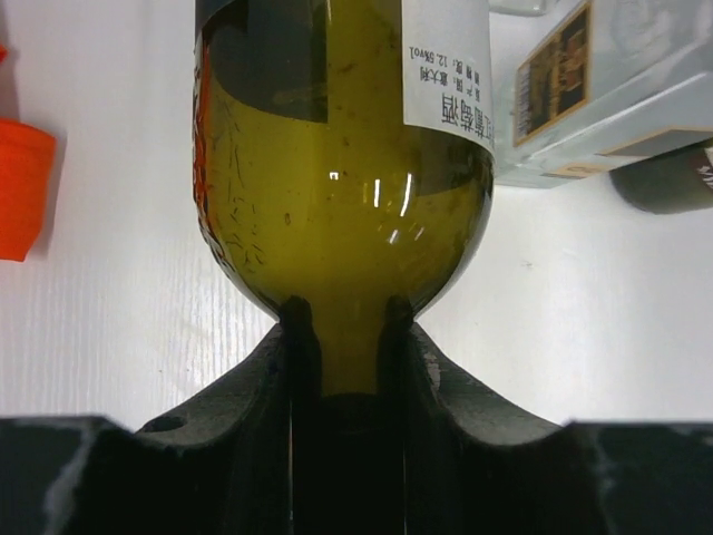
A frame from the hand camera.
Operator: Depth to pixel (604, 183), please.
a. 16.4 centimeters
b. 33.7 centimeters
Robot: b. 33.7 centimeters
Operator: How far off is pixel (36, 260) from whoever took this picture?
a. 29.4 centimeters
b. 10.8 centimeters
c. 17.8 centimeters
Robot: a. 29.4 centimeters
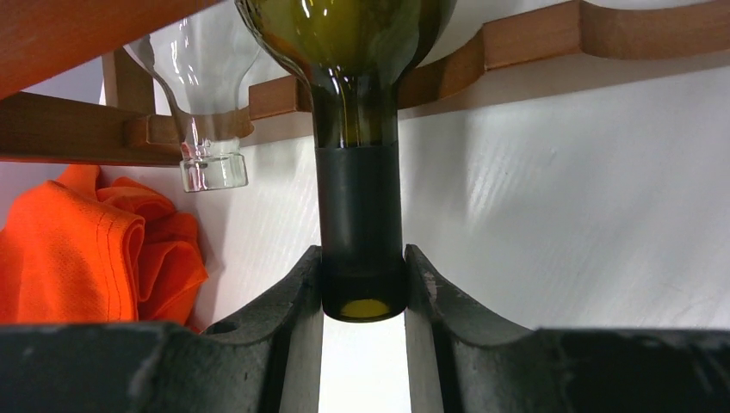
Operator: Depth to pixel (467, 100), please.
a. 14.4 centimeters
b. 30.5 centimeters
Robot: a. 14.4 centimeters
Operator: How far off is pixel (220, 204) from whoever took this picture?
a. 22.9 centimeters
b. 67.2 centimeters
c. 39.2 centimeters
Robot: a. 22.9 centimeters
